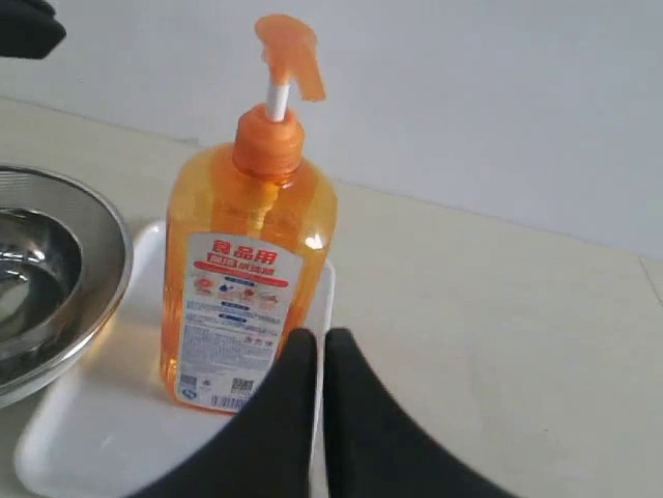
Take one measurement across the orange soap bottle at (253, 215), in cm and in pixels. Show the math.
Actual size ≈ 9.3 cm
Edge pixels: (173, 190), (331, 239)
Size in the image = √((331 − 173)² + (239 − 190)²) = 165 px
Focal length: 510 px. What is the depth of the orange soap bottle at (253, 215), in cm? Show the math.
Distance from the camera = focal length × actual size / size in the image = 510 × 9.3 / 165 = 28.7 cm
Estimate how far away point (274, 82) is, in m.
0.243
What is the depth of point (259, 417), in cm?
7.8
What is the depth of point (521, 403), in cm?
46.7
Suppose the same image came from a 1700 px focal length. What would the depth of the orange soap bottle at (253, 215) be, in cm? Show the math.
Distance from the camera = focal length × actual size / size in the image = 1700 × 9.3 / 165 = 95.8 cm
